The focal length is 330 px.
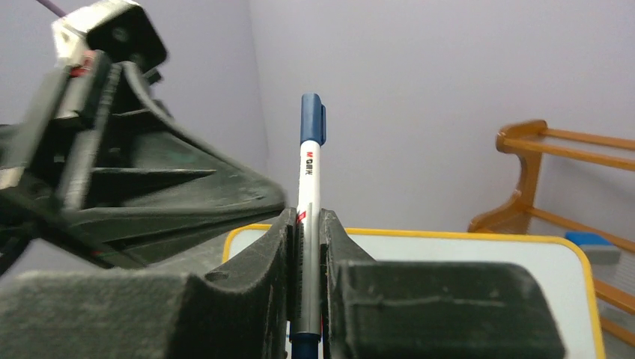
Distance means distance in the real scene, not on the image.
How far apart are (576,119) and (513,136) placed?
0.117m

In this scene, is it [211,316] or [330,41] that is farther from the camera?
[330,41]

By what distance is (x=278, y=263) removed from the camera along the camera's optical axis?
91mm

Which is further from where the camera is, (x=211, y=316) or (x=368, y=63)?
(x=368, y=63)

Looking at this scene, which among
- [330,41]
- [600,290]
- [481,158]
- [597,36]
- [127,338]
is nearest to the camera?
[127,338]

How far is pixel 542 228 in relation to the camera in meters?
0.502

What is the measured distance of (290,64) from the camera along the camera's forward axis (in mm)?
806

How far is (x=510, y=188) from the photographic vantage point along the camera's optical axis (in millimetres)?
578

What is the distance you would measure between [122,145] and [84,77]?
0.129 ft

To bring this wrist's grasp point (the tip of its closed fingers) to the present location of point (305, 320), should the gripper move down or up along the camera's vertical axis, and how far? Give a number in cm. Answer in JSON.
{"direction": "down", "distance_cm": 2.6}

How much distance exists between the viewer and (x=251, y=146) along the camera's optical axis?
920 millimetres

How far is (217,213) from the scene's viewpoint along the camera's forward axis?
0.444 feet

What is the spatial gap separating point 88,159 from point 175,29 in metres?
0.684

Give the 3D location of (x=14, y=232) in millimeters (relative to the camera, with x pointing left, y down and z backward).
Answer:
(143, 25, -149)

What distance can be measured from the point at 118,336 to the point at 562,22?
615 millimetres

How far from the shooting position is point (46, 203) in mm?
122

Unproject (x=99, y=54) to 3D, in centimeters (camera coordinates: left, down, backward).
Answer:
(11.8, -6.5, -16.9)

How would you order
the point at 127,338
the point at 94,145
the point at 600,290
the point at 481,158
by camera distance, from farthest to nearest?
the point at 481,158 → the point at 600,290 → the point at 94,145 → the point at 127,338

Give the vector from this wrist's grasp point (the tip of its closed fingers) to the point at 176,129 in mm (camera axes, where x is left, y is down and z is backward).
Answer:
(65, -42, -6)

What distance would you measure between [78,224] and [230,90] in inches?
30.11

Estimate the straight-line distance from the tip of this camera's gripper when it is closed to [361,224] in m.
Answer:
0.682

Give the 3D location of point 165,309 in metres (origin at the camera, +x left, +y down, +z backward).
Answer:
(0.017, 0.014, -0.035)

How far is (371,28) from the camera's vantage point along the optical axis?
0.647 metres

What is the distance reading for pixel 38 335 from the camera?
0.032 metres

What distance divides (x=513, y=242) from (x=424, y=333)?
0.321 meters

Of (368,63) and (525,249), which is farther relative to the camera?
(368,63)

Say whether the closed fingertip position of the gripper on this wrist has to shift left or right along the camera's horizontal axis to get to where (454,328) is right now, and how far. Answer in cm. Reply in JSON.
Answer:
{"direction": "right", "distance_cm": 1.8}
